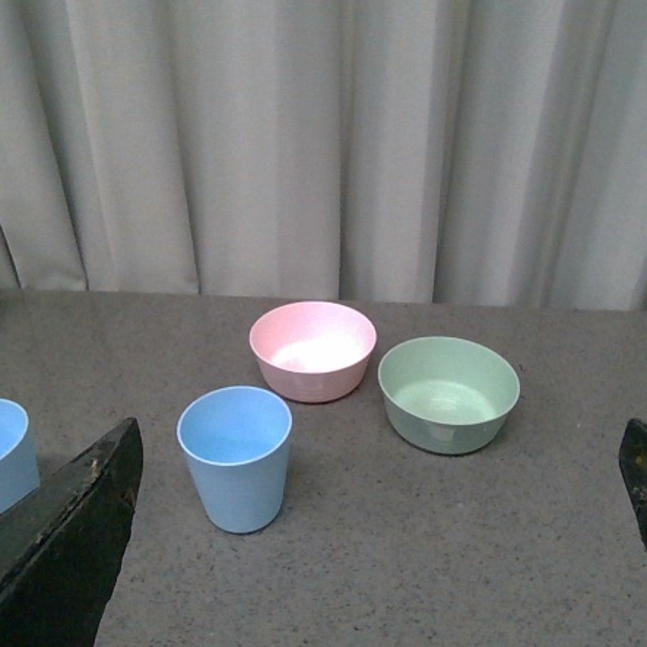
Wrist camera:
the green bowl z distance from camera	21.6 inches.
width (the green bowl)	4.6 inches.
